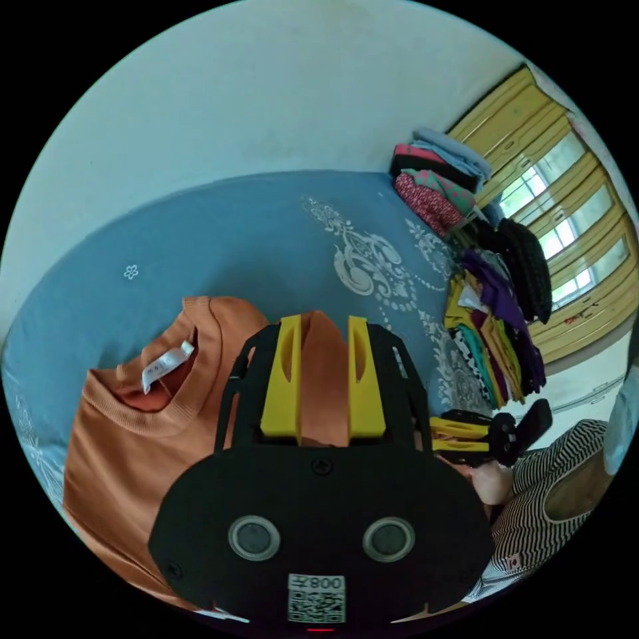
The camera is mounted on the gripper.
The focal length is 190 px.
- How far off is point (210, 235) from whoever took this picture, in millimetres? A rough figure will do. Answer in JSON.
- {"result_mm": 253}
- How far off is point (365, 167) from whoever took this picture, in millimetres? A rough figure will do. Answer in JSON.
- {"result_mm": 648}
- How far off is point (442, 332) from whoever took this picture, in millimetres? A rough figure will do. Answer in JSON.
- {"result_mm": 437}
